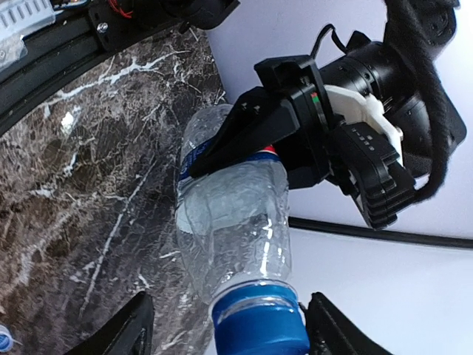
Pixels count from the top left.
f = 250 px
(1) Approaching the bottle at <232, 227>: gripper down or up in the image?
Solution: Up
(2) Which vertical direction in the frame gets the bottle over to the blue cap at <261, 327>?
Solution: Down
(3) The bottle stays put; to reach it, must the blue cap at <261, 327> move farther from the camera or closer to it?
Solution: Farther
